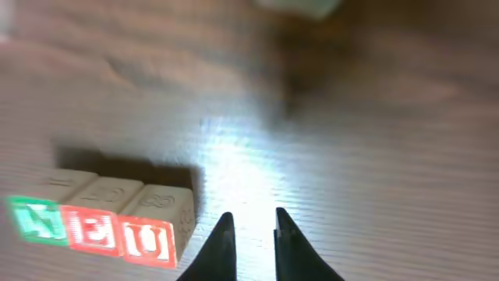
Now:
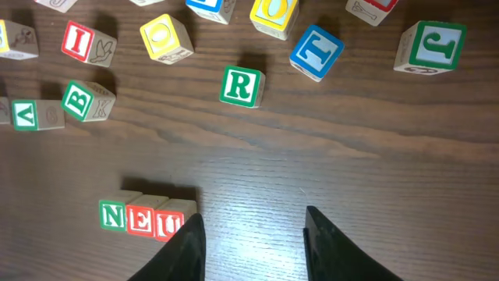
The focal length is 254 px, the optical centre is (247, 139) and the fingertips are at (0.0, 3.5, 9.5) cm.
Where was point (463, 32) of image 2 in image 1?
out of view
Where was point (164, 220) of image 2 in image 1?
[136, 232]
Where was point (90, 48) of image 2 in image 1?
out of view
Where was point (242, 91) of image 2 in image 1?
out of view
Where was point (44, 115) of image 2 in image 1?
out of view
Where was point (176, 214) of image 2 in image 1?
[158, 223]
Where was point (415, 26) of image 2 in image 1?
out of view
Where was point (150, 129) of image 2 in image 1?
[96, 59]
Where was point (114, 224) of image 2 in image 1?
[44, 234]
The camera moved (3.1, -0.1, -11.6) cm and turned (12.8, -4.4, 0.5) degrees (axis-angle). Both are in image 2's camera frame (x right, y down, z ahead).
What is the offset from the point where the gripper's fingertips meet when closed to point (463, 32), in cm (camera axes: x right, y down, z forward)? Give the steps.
In image 1: out of view, so can't triangulate
Depth by eye ≈ 16.7 cm
Right of the camera ≈ 14.4 cm
Down from the camera ≈ -7.1 cm
From the fingertips = (right, down, depth) − fingertips = (14.4, -7.1, 16.7) − (0.0, 3.5, 9.5) = (14.4, -10.6, 7.2) cm
Is that point where the fingertips would close? no
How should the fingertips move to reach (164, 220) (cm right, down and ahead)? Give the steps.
In image 1: (136, 232)
Lens distortion: small
Without the rotation = (136, 232) rotated by (-12.8, 4.4, -0.5) degrees = (148, 300)
Parallax in y = 300 − 220 = 80 px
Pixels from centre = 300 − 139 = 161 px
Depth = (focal length × move down − pixels from centre × move ahead) / parallax = (254 × (-0.1) − 161 × (-11.6)) / 80 = (-25.4 − (-1867.6)) / 80 = 1842.2 / 80 = 23.0 cm
Right of the camera = (x − centre x) × depth / focal length = (164 − 247) × 23.0 / 254 = -7.5 cm
Down from the camera = (y − centre y) × depth / focal length = (220 − 139) × 23.0 / 254 = 7.3 cm
From the fingertips = (right, down, depth) − fingertips = (-7.5, 7.3, 23.0) − (0.0, 3.5, 9.5) = (-7.5, 3.8, 13.5) cm
Is that point where the fingertips would close? no
